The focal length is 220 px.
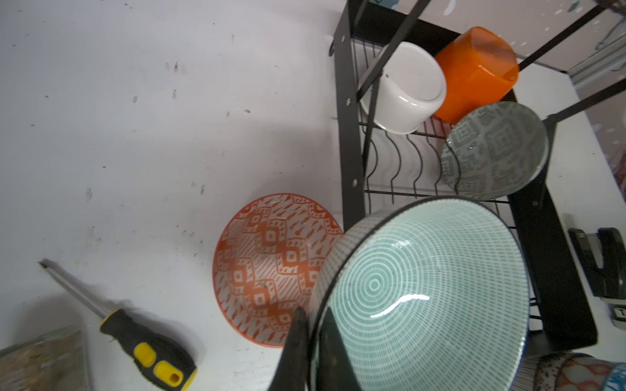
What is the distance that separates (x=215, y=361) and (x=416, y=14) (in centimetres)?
31.8

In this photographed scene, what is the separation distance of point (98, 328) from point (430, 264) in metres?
0.263

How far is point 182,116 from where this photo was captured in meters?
0.257

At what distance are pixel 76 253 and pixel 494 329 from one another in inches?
12.37

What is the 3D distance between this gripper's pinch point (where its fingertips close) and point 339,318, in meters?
0.037

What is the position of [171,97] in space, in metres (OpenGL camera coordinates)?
(-0.165, 0.103, -0.260)

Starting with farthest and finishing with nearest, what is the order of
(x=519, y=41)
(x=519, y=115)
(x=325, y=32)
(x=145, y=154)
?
(x=519, y=41) → (x=325, y=32) → (x=519, y=115) → (x=145, y=154)

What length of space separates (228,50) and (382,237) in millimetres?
311

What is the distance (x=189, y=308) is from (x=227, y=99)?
0.224 m

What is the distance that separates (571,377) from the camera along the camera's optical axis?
20.4 centimetres

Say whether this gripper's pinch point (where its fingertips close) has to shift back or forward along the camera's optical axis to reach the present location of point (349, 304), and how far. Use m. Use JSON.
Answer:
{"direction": "forward", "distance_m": 0.034}

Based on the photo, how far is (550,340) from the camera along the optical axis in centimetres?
25.9

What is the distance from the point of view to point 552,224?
29.2cm

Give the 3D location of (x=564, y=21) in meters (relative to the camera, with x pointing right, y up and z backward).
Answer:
(0.572, 0.357, -0.496)

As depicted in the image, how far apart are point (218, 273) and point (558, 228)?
0.413 meters

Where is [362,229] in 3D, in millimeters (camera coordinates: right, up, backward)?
(19, -14, -84)

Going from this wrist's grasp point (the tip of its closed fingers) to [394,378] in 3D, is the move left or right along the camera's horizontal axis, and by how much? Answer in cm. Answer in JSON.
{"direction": "right", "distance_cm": 4.7}

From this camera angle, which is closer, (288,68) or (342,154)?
(342,154)

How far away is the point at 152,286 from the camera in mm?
203

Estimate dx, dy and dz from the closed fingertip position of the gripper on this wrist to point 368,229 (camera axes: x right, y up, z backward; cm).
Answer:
(2.2, 3.8, 1.3)

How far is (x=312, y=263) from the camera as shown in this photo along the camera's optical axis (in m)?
0.236

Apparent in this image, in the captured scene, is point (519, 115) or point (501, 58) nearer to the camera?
point (519, 115)

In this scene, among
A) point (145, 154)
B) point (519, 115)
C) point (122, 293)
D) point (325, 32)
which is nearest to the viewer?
point (122, 293)

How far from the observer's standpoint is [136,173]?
0.226 meters

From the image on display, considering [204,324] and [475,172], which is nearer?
[204,324]

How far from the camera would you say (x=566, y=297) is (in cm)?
27.8

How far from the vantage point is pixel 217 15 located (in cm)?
31.4
